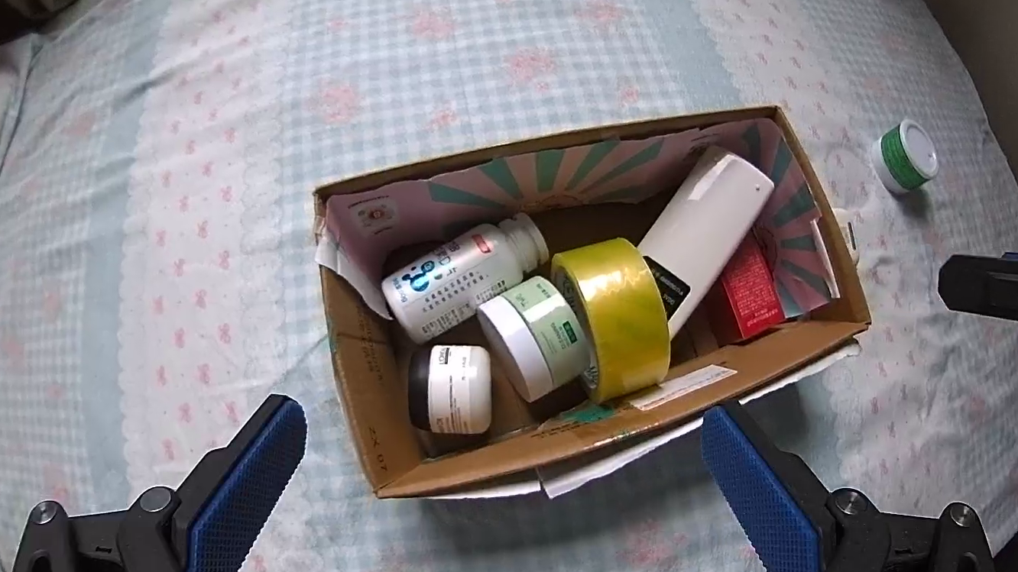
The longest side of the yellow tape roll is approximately 9.0 centimeters.
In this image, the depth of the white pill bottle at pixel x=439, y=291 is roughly 29.1 centimeters.
